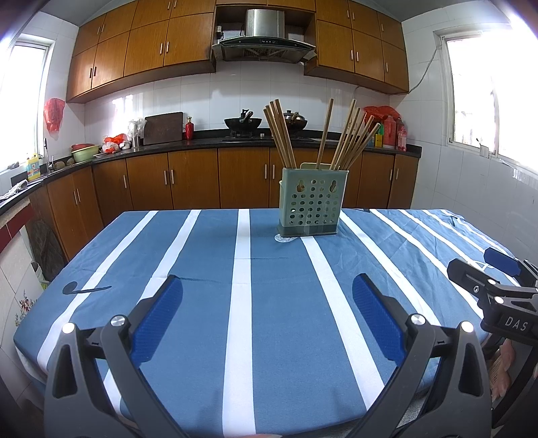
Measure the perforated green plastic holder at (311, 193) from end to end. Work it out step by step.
True span ≈ 15.4 cm
Edge pixels: (311, 235), (314, 163)
Apparent span = √((314 - 311)² + (235 - 163)²) = 72 px
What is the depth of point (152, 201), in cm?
144.1
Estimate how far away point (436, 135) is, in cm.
134.4
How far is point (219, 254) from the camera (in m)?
0.356
